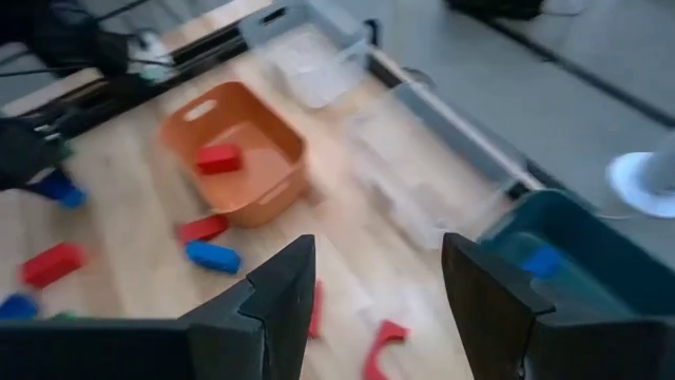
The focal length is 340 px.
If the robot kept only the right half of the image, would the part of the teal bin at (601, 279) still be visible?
yes
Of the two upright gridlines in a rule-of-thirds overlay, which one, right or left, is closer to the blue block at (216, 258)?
left
